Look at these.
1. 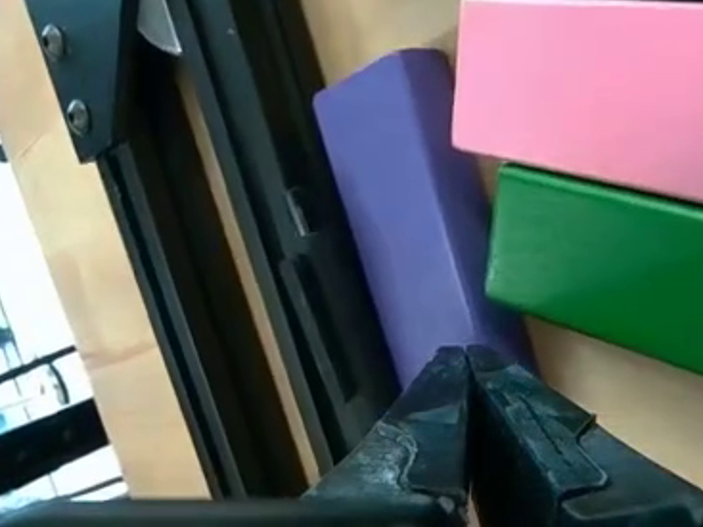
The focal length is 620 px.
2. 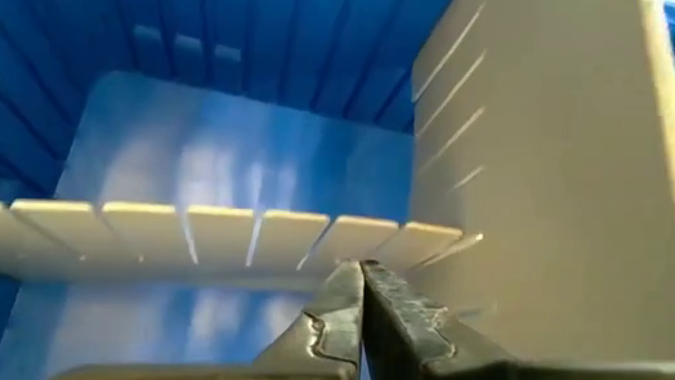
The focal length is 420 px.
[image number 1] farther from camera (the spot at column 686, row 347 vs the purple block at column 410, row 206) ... the purple block at column 410, row 206
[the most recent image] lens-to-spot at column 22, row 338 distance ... 9 inches
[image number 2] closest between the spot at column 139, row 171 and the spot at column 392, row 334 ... the spot at column 392, row 334
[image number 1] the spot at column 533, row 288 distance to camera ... 4 inches
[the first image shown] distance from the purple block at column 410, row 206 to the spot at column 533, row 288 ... 1 inch
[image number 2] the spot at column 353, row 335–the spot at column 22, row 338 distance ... 10 inches
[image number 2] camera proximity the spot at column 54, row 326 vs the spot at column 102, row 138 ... the spot at column 54, row 326
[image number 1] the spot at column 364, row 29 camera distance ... 5 inches
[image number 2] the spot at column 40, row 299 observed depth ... 9 inches
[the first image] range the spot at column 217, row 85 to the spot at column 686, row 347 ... 4 inches
